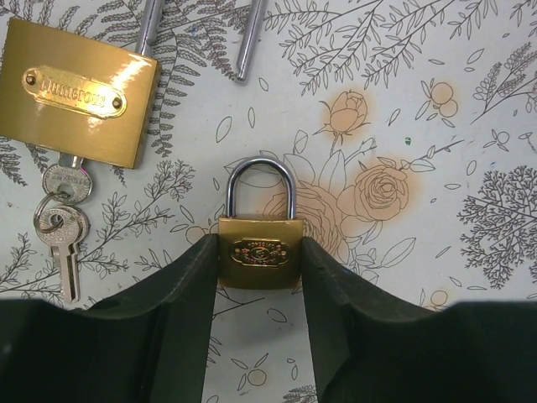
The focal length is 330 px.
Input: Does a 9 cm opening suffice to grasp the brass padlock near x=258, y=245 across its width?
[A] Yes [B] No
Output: [A]
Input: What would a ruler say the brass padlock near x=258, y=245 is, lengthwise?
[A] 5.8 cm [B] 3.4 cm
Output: [A]
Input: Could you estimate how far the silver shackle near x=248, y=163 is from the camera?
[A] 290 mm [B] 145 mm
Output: [B]
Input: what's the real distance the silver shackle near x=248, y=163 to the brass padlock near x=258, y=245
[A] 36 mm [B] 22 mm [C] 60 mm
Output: [A]
